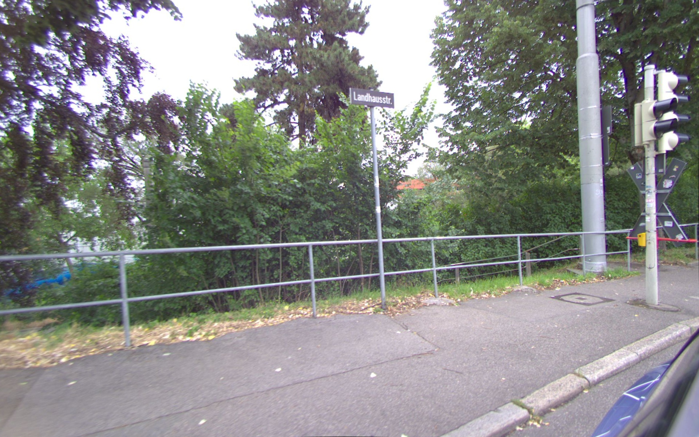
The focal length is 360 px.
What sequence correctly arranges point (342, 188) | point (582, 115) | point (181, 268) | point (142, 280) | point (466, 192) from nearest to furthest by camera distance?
point (181, 268) < point (342, 188) < point (142, 280) < point (582, 115) < point (466, 192)

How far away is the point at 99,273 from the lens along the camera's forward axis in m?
7.71

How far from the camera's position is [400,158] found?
6526 millimetres

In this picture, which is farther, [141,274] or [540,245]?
[540,245]

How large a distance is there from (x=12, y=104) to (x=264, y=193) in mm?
9539

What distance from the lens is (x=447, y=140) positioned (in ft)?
35.8

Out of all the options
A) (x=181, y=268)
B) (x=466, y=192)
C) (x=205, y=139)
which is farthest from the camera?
(x=466, y=192)

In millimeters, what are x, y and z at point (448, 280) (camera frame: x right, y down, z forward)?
(3376, 2070, 11789)

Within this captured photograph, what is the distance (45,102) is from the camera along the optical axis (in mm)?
7598

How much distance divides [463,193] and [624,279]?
184 inches

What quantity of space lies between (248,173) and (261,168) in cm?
95

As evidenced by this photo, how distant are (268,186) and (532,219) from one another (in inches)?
418

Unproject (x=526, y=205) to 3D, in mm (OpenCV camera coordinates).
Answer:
(6136, -274, 12212)

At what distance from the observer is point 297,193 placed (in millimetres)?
6951

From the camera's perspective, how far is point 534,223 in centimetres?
1185

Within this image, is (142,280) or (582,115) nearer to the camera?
(142,280)

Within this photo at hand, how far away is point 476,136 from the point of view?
35.0 feet

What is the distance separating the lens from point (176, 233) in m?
5.43

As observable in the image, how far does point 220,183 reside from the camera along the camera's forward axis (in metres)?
6.06

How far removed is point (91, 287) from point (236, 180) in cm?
400

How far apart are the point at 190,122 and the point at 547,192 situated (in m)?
11.4

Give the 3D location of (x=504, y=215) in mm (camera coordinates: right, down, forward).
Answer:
(5139, 49, 11600)
